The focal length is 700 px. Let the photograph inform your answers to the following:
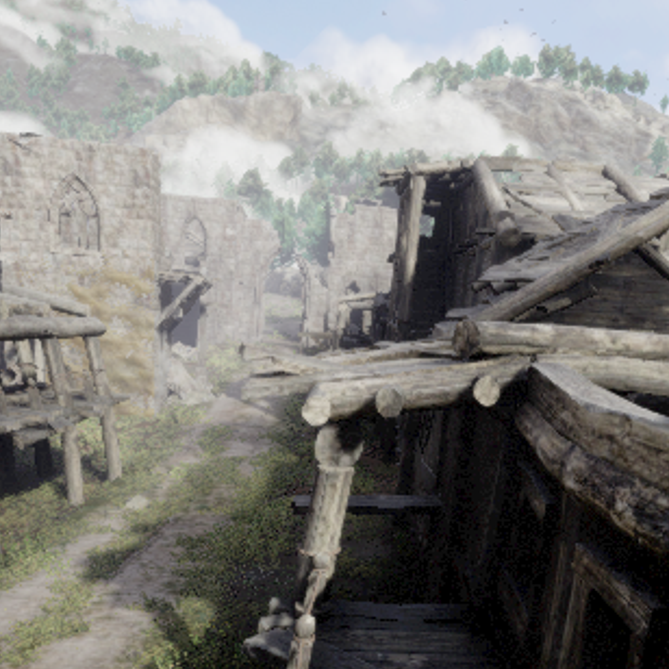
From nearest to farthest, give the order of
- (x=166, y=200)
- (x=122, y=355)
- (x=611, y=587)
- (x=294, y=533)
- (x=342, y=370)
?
(x=611, y=587)
(x=342, y=370)
(x=294, y=533)
(x=122, y=355)
(x=166, y=200)

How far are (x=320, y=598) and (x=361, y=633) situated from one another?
630 millimetres

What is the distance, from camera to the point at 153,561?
49.0 feet

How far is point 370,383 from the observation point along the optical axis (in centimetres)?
781

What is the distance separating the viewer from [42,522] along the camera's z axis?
59.7 ft

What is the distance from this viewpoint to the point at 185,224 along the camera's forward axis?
55677 mm

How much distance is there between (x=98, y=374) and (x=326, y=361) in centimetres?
1457

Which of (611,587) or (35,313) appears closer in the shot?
(611,587)

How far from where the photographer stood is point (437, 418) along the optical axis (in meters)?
14.2

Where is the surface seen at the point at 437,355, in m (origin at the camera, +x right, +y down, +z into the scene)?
(1.36, 0.30, 9.00)

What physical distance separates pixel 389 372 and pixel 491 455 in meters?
1.88

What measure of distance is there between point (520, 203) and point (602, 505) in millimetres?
18610

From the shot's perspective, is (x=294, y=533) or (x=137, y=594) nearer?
(x=137, y=594)

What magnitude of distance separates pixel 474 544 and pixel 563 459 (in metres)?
3.73

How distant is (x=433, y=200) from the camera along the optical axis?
30339 millimetres

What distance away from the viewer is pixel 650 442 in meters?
4.21

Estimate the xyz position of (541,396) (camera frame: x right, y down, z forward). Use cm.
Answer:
(211, 64, 685)

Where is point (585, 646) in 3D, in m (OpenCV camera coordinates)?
(1.83, 2.27, 4.62)

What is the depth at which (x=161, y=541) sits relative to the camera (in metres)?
16.3

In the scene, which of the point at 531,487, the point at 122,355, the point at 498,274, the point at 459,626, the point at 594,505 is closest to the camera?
the point at 594,505

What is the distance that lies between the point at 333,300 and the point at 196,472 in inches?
1350

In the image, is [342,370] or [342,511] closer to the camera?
[342,511]

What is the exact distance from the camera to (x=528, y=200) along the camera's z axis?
21.9 meters
